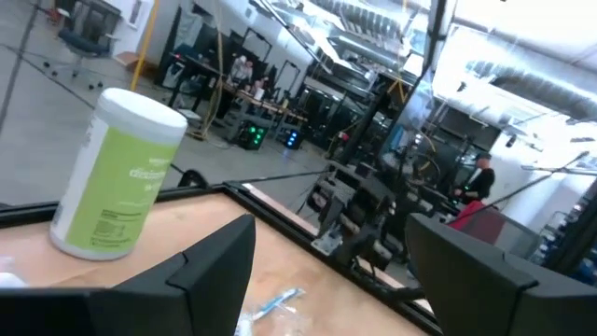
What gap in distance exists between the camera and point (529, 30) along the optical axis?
3388 mm

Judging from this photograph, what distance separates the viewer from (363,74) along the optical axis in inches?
220.40

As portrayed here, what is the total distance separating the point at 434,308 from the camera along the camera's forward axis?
89 mm

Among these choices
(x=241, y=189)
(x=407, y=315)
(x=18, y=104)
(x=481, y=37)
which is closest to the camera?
(x=407, y=315)

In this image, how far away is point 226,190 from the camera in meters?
0.81

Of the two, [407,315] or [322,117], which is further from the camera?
[322,117]

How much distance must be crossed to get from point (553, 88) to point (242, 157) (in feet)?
13.70

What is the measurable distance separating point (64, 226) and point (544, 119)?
6070 mm

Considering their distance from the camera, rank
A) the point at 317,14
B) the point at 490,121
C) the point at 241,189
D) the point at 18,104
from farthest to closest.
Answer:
the point at 317,14 → the point at 490,121 → the point at 18,104 → the point at 241,189

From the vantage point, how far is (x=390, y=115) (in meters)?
1.44

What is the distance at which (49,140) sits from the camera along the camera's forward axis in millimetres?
2310

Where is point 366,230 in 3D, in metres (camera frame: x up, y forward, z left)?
(-0.100, 0.513, -0.111)

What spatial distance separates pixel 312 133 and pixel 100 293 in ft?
19.16

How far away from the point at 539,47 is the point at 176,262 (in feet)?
15.63

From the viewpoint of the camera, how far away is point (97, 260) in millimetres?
400

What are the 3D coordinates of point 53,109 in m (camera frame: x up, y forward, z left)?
(0.584, 2.849, 2.357)

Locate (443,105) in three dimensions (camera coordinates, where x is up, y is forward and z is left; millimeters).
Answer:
(1105, 5037, -2388)

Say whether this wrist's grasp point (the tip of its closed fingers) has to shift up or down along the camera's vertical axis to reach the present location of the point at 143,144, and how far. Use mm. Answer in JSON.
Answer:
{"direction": "up", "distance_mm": 51}

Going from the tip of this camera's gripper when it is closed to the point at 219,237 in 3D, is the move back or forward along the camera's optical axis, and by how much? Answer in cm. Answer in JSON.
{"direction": "back", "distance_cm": 2.6}

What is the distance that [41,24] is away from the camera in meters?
4.21

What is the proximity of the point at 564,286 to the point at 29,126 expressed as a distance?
3.19 m

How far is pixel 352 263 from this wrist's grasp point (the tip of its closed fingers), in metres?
0.66

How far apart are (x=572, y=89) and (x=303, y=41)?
405.4cm

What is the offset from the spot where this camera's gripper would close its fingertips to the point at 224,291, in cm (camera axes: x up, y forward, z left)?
(-1.2, -3.3, 3.0)

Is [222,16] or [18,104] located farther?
[222,16]

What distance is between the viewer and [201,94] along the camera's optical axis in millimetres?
4774

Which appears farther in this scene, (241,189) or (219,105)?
(219,105)
